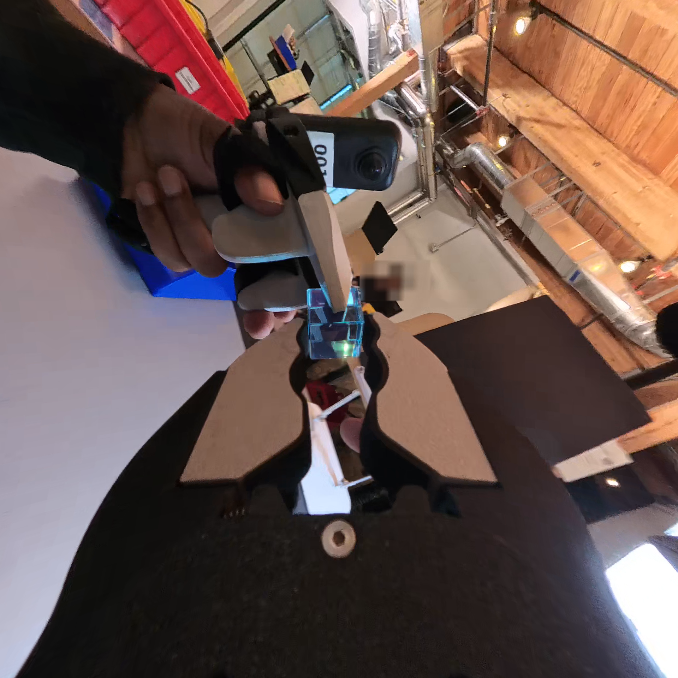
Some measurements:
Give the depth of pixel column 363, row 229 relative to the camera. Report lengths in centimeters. 223
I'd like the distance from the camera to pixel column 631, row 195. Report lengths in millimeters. 2471
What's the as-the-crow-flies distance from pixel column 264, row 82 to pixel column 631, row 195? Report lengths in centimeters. 545
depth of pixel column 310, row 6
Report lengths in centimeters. 467
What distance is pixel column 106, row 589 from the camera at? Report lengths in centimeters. 5
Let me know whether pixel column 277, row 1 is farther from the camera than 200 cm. yes
